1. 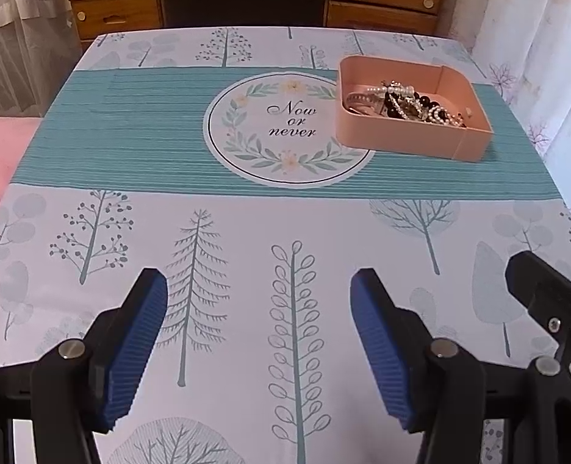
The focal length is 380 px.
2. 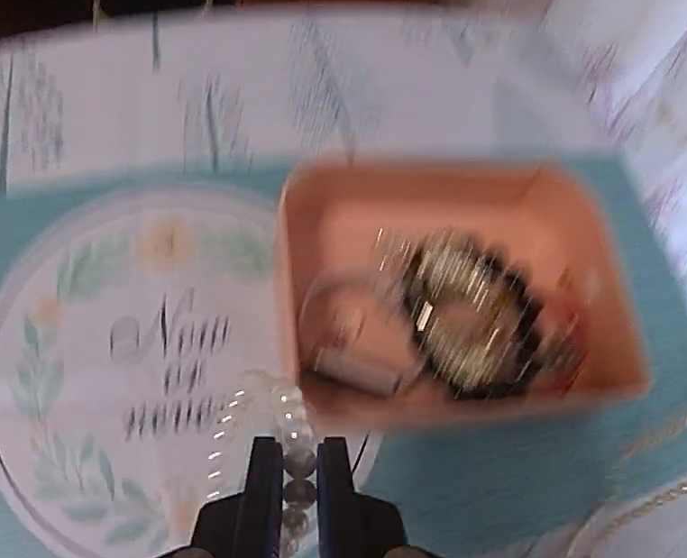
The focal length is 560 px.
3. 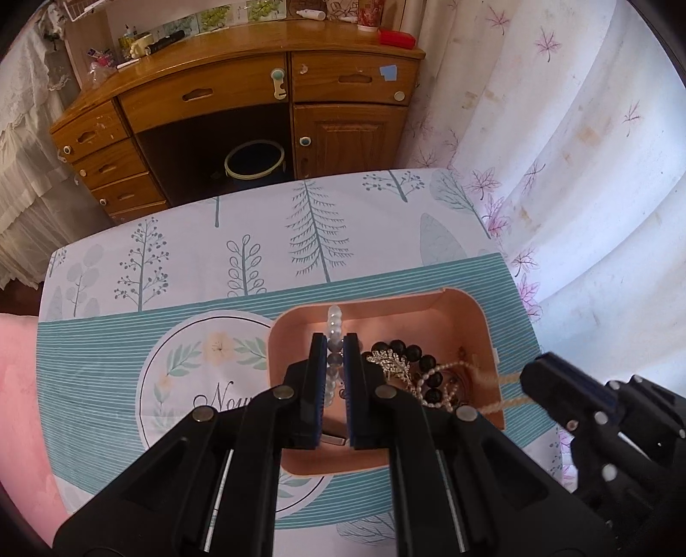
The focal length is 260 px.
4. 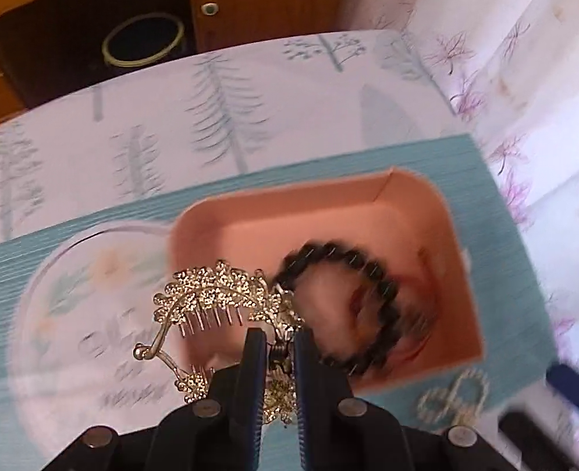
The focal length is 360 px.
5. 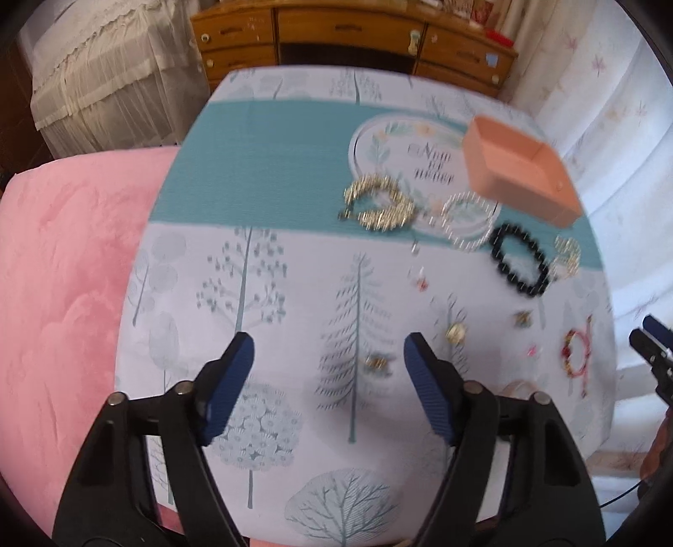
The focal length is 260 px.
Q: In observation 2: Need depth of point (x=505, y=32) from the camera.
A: ~42 cm
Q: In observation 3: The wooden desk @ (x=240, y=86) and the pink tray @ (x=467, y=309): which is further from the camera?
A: The wooden desk
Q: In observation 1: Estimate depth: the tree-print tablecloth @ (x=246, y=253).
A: ~32 cm
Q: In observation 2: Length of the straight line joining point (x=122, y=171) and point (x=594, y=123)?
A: ~34 cm
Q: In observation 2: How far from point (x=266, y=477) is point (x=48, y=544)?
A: ~17 cm
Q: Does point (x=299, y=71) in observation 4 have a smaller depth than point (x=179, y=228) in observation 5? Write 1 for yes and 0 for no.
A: 0
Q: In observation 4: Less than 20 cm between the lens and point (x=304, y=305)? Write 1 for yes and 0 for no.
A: 0
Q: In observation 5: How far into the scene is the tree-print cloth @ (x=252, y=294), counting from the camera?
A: ~22 cm
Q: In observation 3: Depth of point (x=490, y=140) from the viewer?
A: ~40 cm
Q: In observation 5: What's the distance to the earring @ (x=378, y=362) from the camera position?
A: ~20 cm
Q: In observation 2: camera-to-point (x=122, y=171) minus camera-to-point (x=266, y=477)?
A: ~19 cm
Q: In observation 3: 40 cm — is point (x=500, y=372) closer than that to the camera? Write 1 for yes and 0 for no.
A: 1
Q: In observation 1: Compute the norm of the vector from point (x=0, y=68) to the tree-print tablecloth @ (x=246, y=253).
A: ~135 cm
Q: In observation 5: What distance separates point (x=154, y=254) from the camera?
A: ~23 cm
